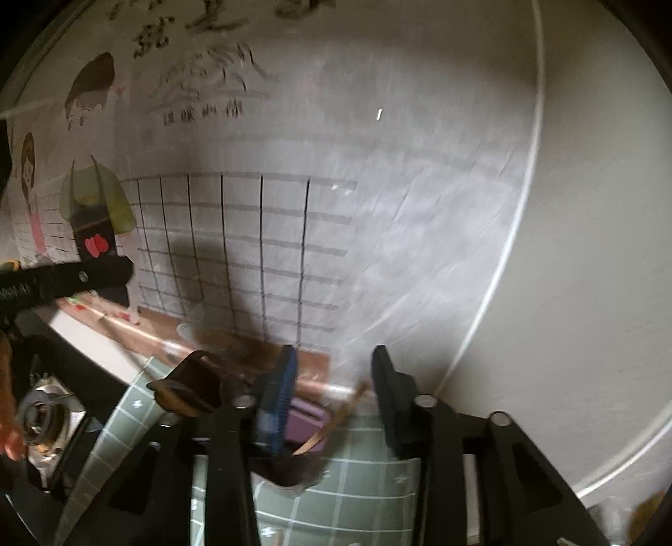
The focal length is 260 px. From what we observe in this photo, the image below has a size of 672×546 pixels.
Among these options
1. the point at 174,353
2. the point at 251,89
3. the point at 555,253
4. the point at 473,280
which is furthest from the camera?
the point at 174,353

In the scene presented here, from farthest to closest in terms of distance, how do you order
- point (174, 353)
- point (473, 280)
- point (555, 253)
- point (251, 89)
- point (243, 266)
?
point (174, 353) → point (243, 266) → point (473, 280) → point (251, 89) → point (555, 253)

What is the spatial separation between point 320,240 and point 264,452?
183 mm

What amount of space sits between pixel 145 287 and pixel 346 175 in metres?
0.307

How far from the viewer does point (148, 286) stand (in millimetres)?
288

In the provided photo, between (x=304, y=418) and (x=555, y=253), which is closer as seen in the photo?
(x=555, y=253)

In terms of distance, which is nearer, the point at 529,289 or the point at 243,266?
the point at 529,289

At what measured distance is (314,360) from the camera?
30.1cm

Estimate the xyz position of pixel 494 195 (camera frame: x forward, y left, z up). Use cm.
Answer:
(17.5, -13.1, 7.5)

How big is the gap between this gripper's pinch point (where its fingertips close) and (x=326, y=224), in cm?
12.2

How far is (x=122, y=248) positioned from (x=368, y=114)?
1.114 ft

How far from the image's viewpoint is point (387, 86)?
0.147 metres

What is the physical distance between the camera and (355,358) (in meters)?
0.292

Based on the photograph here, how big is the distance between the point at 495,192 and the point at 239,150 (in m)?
0.217

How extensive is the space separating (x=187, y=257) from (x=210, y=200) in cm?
7.7

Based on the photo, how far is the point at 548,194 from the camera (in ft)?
0.442

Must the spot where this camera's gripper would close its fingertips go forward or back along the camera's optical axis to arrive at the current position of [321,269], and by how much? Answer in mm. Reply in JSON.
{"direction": "forward", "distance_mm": 108}

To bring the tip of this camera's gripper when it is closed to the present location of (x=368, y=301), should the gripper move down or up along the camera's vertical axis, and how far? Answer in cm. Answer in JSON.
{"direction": "up", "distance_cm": 2.1}

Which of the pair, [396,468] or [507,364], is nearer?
[507,364]

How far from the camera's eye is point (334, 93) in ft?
0.508

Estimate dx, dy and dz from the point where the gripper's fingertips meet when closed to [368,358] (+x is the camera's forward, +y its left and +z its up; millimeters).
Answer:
(159, -38, -47)

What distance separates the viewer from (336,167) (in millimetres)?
187

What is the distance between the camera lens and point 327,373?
0.309 metres

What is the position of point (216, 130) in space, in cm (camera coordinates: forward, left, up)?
(17.8, 10.3, 13.5)

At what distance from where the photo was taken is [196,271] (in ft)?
0.857

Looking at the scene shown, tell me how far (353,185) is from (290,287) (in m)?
0.115

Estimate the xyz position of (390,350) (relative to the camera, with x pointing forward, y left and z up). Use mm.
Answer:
(276, -62, -72)
